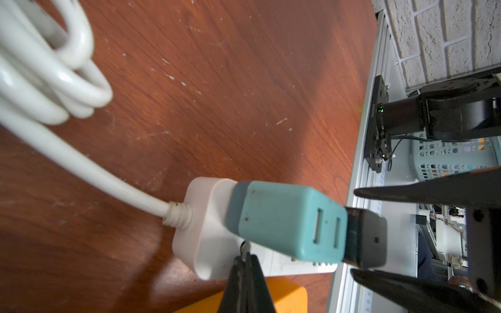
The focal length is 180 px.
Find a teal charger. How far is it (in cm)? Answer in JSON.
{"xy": [287, 217], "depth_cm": 6.7}
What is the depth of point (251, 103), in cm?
14.5
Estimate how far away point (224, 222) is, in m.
0.092
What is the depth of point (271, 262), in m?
0.112
